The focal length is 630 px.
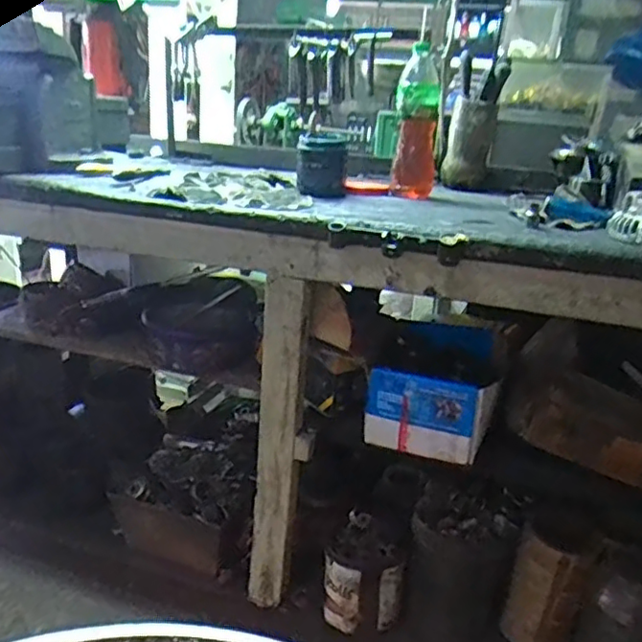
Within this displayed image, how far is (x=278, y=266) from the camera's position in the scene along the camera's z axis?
1.017m

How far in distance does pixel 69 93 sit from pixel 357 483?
3.188 ft

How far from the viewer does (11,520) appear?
1390mm

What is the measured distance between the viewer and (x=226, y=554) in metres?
1.225

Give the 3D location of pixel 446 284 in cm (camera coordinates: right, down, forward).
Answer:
(18.6, -5.5, 93.1)

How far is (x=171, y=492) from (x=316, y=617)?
366mm

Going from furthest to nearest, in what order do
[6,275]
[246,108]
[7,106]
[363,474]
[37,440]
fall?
[6,275] > [246,108] > [37,440] > [363,474] > [7,106]

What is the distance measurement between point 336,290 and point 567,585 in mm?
624

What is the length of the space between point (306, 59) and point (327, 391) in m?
0.745

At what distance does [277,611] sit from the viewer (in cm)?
121.7

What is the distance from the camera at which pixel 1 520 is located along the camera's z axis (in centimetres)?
139.1

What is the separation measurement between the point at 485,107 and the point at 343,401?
687 mm

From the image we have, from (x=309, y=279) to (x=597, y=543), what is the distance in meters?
0.709

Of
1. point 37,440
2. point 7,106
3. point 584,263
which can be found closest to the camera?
point 584,263

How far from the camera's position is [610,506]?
105.2cm

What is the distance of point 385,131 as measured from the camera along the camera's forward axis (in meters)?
1.548

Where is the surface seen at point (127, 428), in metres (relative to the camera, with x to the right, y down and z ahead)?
(-0.518, 0.289, 1.679)

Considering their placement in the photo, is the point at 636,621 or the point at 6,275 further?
the point at 6,275

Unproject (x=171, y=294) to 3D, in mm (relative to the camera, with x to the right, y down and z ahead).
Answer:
(-351, -62, 1465)

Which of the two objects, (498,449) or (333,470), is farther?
(333,470)

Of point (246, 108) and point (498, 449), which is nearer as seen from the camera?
point (498, 449)

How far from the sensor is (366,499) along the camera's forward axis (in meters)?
1.303

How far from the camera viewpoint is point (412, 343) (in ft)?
4.040
